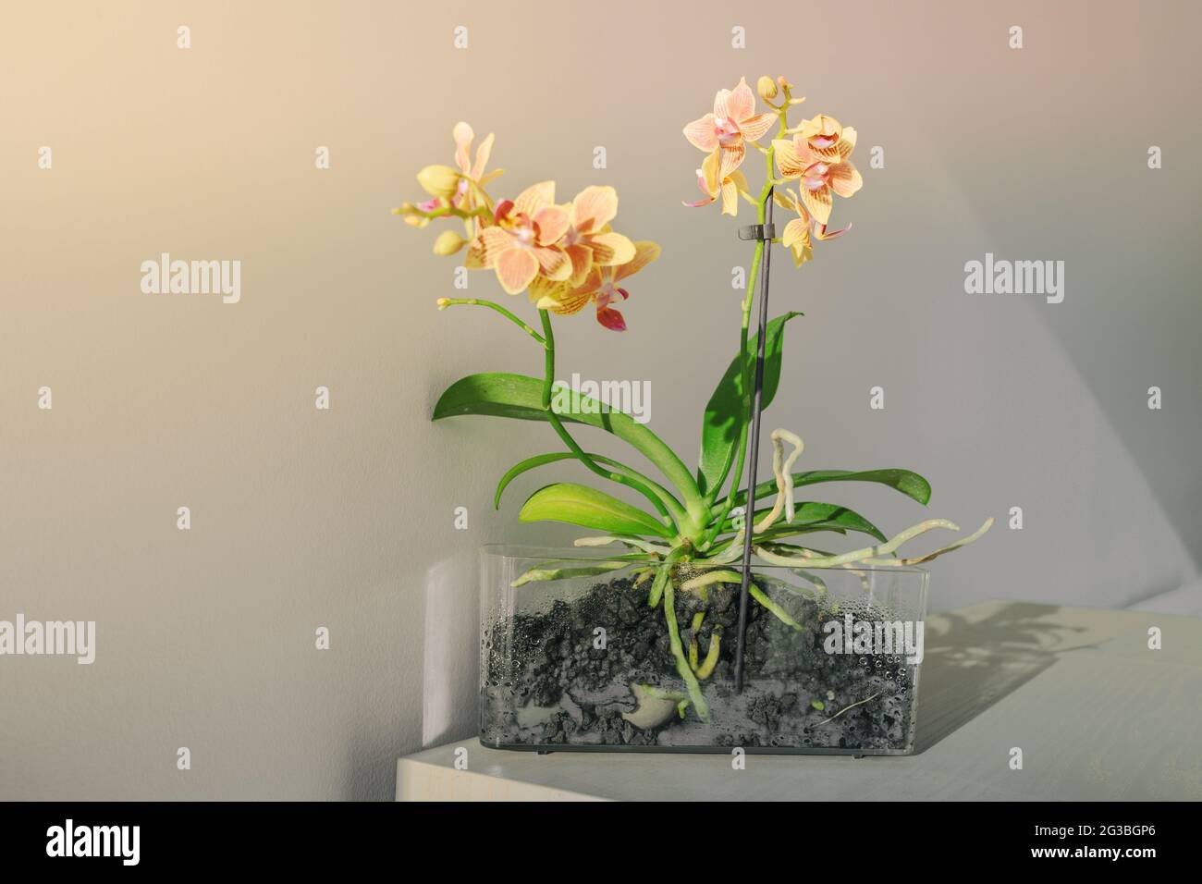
The object referred to as the flower stem at (x=742, y=343) is roughly 8.5 inches long.
The width across the orchid plant at (x=601, y=279) works out to 9.9 inches.
Based on the photo, the length of the white root at (x=877, y=550) is estimated at 4.4 inches.
The overall length of the transparent rectangular pot at (x=642, y=683) works out to 8.0 inches.
The true length of the metal plant stake at (x=753, y=448), not its pixel size, is 9.2 inches.
